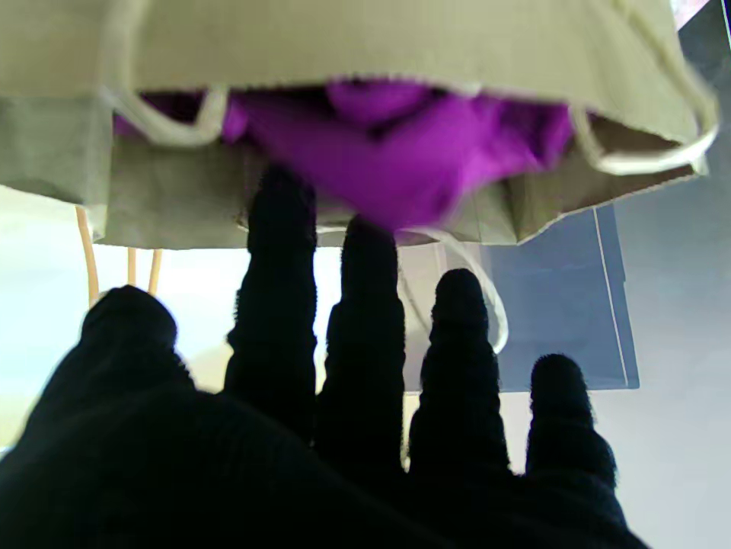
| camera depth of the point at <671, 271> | 55 cm |
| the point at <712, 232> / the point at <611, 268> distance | 14 cm |
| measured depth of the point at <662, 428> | 53 cm |
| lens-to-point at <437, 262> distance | 56 cm |
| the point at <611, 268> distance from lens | 56 cm |
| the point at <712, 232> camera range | 56 cm |
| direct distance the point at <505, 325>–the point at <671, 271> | 23 cm |
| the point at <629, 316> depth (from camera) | 55 cm |
